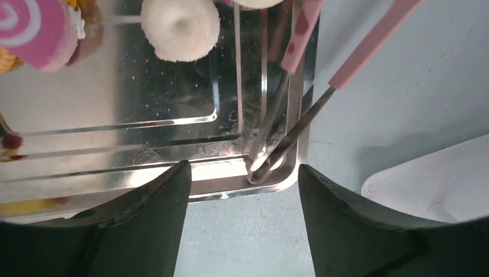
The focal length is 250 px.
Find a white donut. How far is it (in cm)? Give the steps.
Position in the image: (180, 24)
Edges: (143, 30), (219, 30)
Apparent size = 219 - 143 = 76 px
Real size ≈ 5.3 cm
Distance from the camera = focal length × real size / apparent size = 250 × 5.3 / 76 = 17.4 cm
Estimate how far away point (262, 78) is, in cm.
22.4
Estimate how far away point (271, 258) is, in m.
0.34
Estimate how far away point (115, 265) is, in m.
0.07
